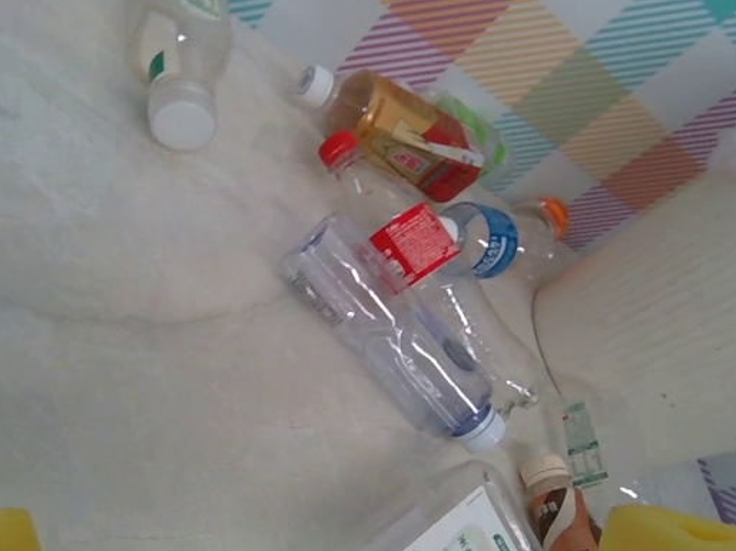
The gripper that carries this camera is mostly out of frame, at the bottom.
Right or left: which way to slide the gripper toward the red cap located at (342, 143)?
Right
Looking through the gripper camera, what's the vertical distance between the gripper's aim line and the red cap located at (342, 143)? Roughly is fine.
Up 11 mm
